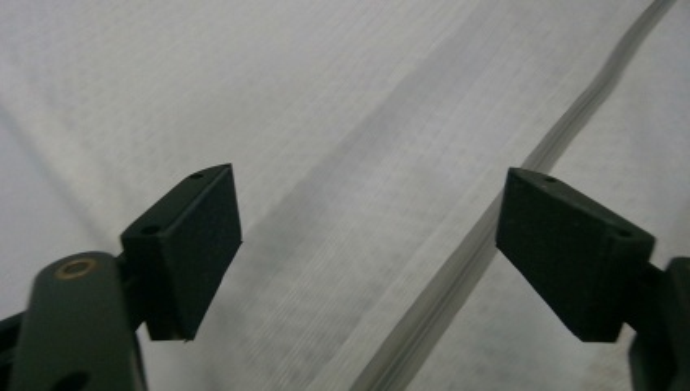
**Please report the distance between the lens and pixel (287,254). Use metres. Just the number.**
0.138

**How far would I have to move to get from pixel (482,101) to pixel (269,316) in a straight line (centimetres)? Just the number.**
13.9

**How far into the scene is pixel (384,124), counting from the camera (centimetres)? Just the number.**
16.5

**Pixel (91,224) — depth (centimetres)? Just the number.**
13.7

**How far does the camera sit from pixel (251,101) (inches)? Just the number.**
6.5

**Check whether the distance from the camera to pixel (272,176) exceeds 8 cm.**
yep

